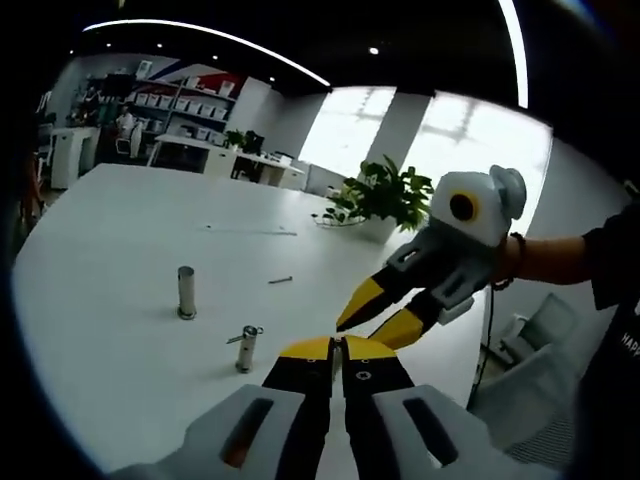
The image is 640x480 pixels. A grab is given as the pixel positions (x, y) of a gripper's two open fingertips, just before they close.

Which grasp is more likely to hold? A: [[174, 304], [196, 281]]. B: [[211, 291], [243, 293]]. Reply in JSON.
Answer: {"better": "A", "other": "misses"}

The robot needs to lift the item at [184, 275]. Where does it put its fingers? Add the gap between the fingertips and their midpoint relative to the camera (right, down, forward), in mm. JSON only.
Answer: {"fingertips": [[169, 291], [202, 293]], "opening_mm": 42, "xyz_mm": [-168, 55, 194]}

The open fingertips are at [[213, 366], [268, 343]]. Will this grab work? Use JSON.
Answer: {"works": true}

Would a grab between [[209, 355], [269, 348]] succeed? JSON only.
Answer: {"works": true}

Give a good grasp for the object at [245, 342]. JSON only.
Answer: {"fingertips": [[215, 361], [263, 343]]}

